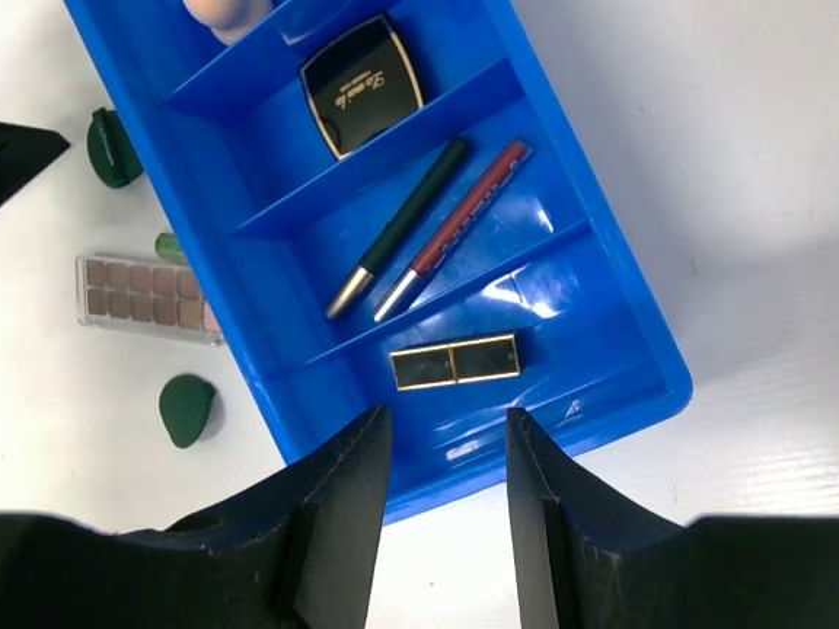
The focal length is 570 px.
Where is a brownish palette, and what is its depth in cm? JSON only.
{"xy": [146, 297], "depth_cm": 40.3}
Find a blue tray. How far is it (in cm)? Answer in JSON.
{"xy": [276, 219], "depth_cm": 31.5}
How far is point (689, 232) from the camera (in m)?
0.30
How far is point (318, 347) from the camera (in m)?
0.34
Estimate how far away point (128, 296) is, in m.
0.41
